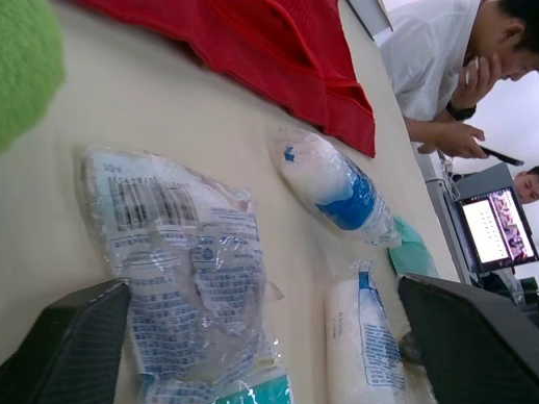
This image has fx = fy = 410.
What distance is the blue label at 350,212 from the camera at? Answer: 22.4 cm or so.
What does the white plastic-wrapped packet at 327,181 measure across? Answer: It's about 3.4 cm across.
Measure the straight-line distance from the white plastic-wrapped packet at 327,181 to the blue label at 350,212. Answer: roughly 2.6 cm
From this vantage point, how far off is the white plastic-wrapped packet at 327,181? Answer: About 20.9 cm.
